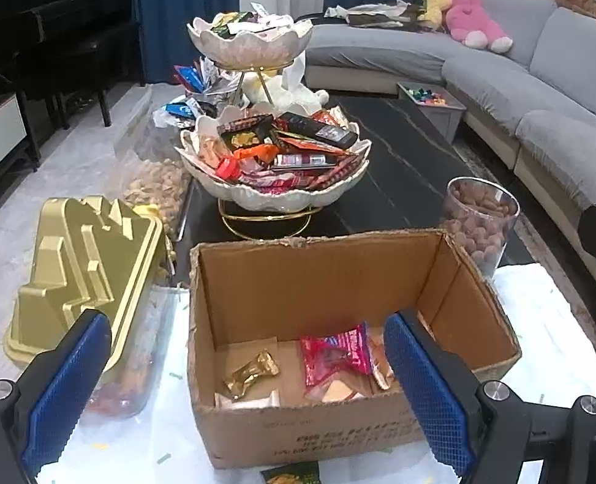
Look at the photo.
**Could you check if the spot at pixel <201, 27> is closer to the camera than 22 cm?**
nope

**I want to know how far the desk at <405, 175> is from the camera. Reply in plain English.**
I'd say 71.0 cm.

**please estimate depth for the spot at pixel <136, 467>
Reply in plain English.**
The spot at pixel <136, 467> sits about 28.5 cm away.

